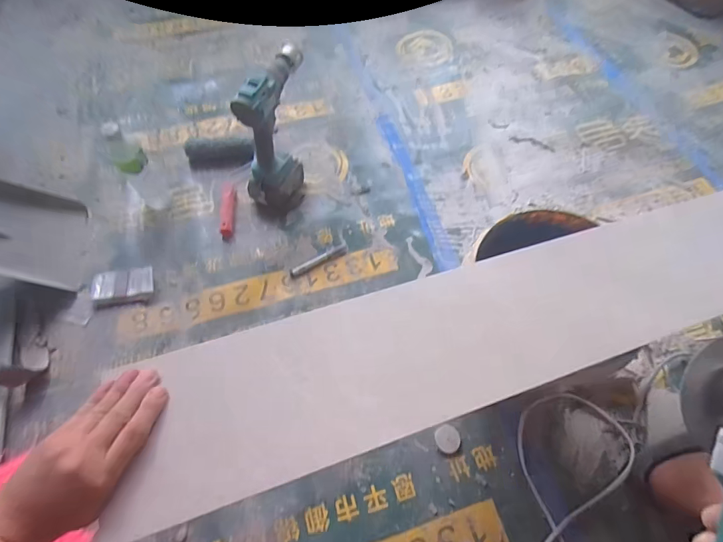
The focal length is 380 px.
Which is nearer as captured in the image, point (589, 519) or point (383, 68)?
point (589, 519)

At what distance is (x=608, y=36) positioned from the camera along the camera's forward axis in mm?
1159

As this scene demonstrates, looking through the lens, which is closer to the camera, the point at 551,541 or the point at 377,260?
the point at 551,541

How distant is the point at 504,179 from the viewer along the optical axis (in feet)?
2.907

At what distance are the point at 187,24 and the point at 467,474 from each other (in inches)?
55.31

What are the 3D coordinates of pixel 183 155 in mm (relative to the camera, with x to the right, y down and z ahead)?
(-431, -280, 921)

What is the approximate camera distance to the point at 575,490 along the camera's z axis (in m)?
0.594

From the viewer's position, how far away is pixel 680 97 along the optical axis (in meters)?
1.001

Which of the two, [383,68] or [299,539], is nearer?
[299,539]

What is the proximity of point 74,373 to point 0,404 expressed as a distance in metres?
0.110

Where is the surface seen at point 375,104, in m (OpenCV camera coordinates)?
(0.038, -0.439, 1.007)

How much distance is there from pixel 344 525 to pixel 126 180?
2.730 ft

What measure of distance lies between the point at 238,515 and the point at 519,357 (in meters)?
0.473

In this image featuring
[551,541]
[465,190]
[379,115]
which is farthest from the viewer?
[379,115]

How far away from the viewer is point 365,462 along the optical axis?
60.6 cm

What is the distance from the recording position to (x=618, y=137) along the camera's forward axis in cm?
93.9

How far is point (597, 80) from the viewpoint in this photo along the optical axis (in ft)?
3.436

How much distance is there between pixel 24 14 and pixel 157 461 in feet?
4.930

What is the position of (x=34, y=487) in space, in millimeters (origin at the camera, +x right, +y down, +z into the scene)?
(-269, 178, 315)

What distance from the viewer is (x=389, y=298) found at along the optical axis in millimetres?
490

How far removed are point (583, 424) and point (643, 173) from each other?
0.625 meters

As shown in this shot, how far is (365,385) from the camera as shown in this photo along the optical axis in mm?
421

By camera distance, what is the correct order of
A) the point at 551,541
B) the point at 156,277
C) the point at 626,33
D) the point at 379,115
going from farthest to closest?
the point at 626,33 > the point at 379,115 > the point at 156,277 > the point at 551,541
